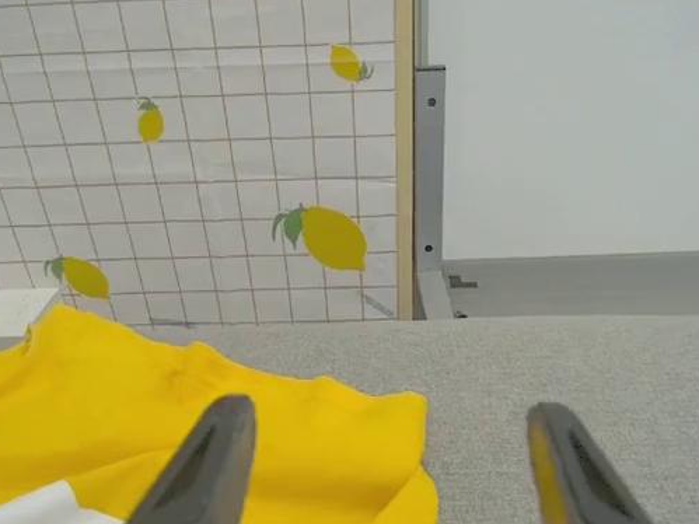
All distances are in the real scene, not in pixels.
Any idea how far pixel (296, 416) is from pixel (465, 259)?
83.5 cm

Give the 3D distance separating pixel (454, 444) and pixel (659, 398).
11.1 cm

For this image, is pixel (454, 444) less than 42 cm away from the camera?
yes

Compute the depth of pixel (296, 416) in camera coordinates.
29.9 cm

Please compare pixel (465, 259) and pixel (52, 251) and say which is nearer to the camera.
pixel (52, 251)

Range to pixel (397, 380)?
35.1 cm

